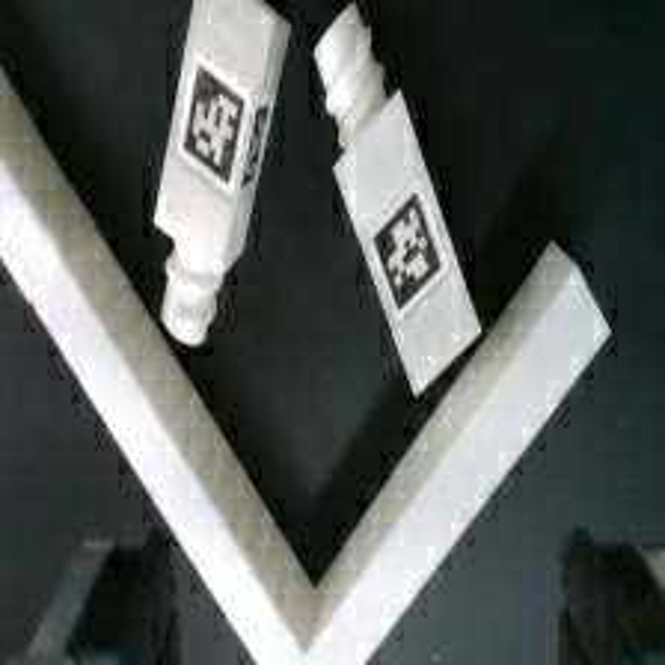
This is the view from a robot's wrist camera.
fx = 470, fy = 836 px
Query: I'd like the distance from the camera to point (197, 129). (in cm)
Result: about 18.7 centimetres
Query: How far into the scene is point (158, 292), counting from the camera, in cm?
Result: about 23.0 centimetres
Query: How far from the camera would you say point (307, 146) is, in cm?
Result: about 21.2 centimetres
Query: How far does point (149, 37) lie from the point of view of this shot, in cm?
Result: about 21.2 centimetres
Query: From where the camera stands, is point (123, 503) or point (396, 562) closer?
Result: point (396, 562)
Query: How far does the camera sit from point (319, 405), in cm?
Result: about 23.1 centimetres
